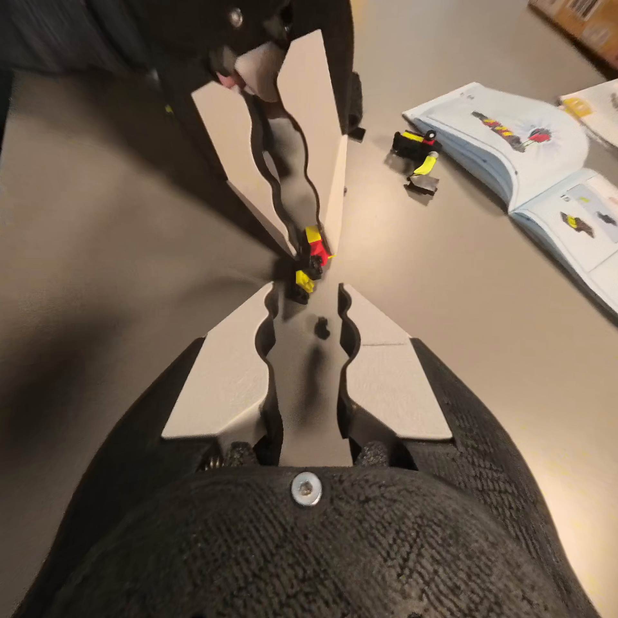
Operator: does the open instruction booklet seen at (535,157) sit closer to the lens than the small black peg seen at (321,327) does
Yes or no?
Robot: No.
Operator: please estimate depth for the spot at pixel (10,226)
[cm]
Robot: 17.0
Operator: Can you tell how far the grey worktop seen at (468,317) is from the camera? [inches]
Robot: 6.9
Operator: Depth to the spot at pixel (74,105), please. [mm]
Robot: 211
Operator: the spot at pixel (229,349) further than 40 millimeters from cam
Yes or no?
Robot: Yes.
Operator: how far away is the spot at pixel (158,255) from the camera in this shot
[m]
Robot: 0.172
